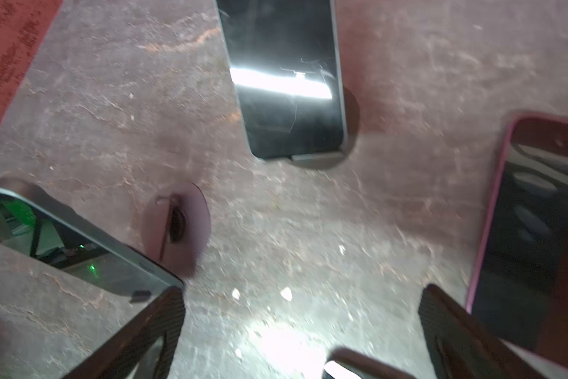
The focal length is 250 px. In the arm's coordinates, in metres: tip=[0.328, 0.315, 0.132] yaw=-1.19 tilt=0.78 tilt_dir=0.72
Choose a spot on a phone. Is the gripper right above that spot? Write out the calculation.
Phone: at (541, 291)
Spot straight below the gripper: (340, 263)
Offset right in the picture ≈ 0.130 m
Offset up in the picture ≈ -0.012 m
Picture right, in the arm's axes = (cos(yaw), sin(yaw)) = (cos(-1.19), sin(-1.19)) = (0.372, -0.928)
Picture up, in the arm's axes = (-sin(yaw), cos(yaw)) = (0.928, 0.372)
Move = offset right × picture right + offset up × picture up = 0.130 × (0.372, -0.928) + (-0.012) × (0.928, 0.372) = (0.037, -0.125) m
Goal = tip + move = (0.328, 0.315) + (0.037, -0.125) = (0.365, 0.190) m
Distance to move = √(0.037² + (-0.125)²) = 0.130 m
Lined up (within 0.02 m)? 0.130 ≥ 0.02, so no
